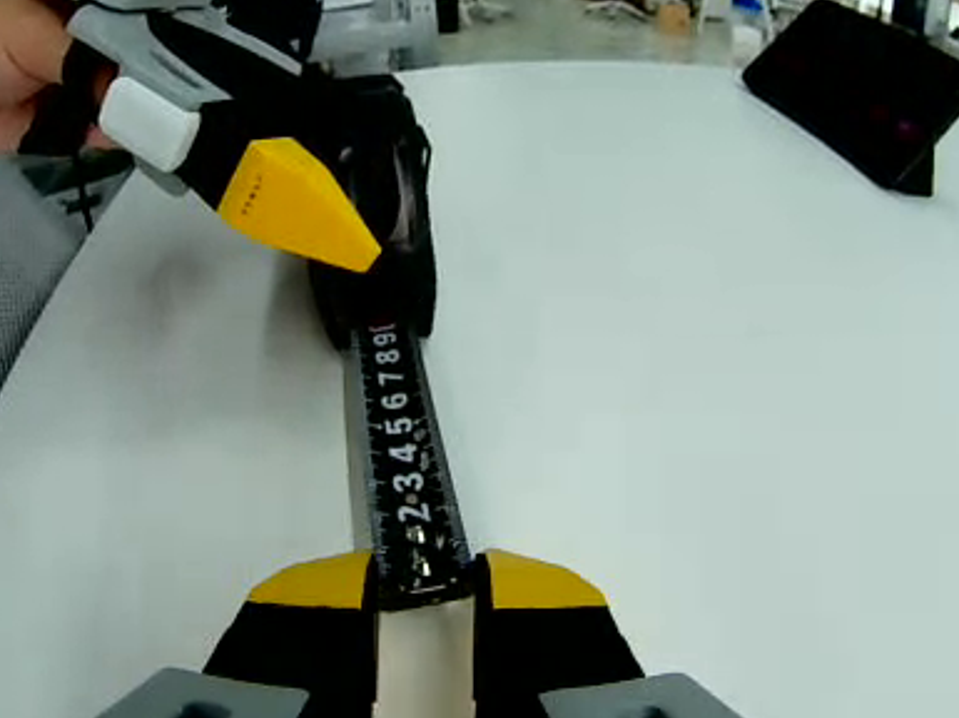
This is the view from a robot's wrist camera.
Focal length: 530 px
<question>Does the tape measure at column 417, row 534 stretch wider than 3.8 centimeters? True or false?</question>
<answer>false</answer>
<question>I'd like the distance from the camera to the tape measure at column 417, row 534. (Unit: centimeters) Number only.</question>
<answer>11.7</answer>
